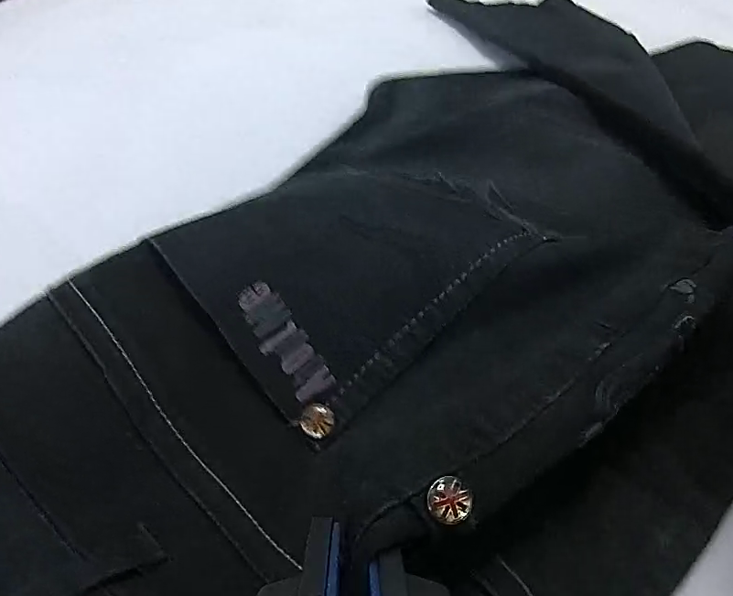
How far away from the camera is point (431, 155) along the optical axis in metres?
0.343

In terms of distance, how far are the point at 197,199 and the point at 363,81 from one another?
204 mm

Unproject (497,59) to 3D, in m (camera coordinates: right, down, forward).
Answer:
(0.130, -0.244, 0.532)

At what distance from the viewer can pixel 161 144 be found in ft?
1.379

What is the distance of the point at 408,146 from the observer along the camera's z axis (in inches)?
13.85

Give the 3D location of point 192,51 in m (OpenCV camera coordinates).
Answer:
(-0.179, -0.268, 0.551)

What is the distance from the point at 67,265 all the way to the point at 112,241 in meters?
0.033

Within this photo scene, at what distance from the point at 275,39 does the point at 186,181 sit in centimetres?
26.6

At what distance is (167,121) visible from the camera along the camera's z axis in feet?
1.462

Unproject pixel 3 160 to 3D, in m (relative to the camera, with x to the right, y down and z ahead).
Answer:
(-0.318, -0.137, 0.427)

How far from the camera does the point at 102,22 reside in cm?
66.1

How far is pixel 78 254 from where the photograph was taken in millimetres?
334

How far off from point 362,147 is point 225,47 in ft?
0.973

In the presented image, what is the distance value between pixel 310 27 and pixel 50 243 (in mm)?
389

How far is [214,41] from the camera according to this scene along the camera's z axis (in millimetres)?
567

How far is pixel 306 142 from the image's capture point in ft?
1.358

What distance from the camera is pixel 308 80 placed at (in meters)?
0.489
